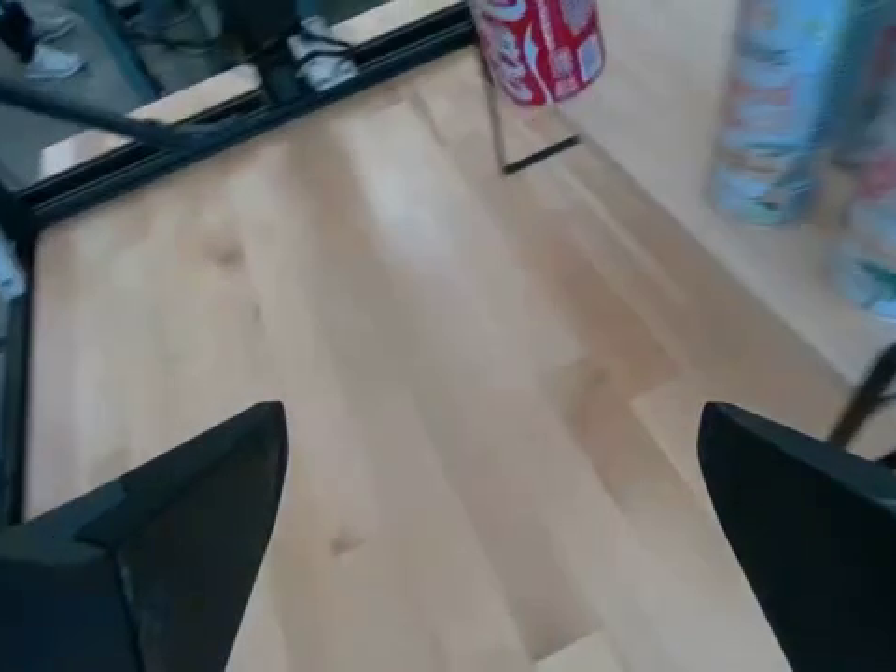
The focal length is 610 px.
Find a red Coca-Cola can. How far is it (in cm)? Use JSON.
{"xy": [540, 34], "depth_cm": 31.1}
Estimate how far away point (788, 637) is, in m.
0.09
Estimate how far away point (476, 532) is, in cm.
41.1
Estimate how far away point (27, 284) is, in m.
0.67
